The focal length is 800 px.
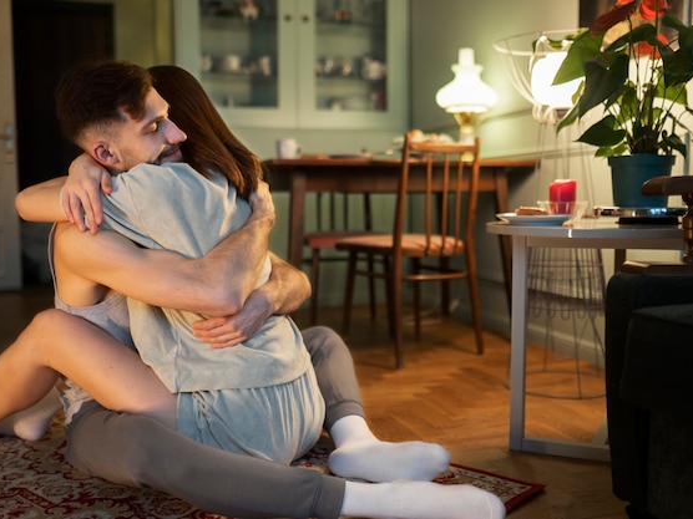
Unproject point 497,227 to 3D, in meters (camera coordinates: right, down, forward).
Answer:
(0.36, -0.08, 1.88)

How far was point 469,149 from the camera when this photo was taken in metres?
2.95

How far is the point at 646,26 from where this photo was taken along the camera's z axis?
71.1 inches

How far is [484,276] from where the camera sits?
3877 mm

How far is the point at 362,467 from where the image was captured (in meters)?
1.56

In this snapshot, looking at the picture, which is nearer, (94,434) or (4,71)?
(94,434)

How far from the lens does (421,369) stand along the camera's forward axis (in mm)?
2922

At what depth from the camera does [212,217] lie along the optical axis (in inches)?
55.7

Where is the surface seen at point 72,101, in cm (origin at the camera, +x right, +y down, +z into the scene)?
(-46, -27, 136)

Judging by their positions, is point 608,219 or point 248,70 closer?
point 608,219

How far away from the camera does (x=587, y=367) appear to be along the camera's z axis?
2.93m

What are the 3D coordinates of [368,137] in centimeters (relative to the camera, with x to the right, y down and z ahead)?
(13, -70, 460)

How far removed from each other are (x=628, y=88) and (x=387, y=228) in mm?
2776

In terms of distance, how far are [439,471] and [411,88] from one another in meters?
3.42

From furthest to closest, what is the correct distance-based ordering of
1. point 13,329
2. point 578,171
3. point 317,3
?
1. point 317,3
2. point 13,329
3. point 578,171

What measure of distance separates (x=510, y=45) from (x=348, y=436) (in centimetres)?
236

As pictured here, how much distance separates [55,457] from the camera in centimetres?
192

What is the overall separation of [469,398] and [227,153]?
1.31 m

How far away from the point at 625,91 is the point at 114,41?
526 cm

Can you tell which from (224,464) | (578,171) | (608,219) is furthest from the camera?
(578,171)

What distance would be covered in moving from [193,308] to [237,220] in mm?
205

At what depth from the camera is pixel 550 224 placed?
5.99 feet
